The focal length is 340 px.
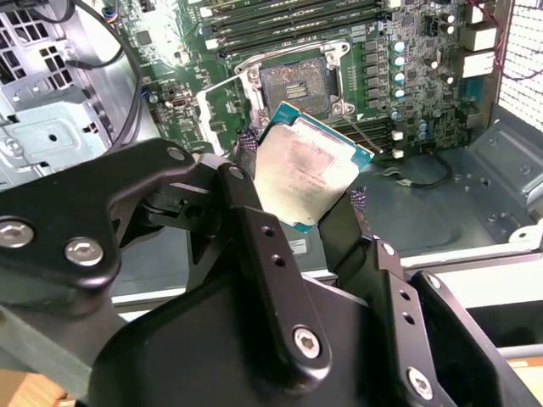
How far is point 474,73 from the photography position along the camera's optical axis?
27.2 cm

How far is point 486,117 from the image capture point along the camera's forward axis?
11.56 inches

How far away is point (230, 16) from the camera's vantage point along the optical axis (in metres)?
0.274

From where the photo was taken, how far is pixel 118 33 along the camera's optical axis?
0.283m

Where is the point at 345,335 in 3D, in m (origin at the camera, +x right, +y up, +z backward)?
(0.017, -0.030, -0.075)

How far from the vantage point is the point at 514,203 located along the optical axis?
231 millimetres

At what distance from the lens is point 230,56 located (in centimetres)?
29.5

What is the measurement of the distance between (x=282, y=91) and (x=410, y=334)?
269 mm

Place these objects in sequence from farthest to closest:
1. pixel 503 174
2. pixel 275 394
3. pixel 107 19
1. pixel 107 19
2. pixel 503 174
3. pixel 275 394

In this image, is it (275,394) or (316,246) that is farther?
(316,246)

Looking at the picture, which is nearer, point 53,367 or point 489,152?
point 53,367

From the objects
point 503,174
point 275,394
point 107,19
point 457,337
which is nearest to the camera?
point 275,394

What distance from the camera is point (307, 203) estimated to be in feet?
0.488

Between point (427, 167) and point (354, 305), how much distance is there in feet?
0.928

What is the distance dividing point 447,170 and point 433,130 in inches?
1.90

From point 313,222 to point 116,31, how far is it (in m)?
0.249

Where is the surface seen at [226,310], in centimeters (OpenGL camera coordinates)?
(-0.9, -2.2, -6.8)

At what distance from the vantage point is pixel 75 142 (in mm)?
258

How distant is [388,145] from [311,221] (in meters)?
0.219

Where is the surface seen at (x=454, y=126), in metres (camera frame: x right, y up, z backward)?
(0.181, 0.074, -0.329)

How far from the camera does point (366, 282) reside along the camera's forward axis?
0.103 meters

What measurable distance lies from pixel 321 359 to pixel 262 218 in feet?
0.128

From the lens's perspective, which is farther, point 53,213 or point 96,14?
point 96,14
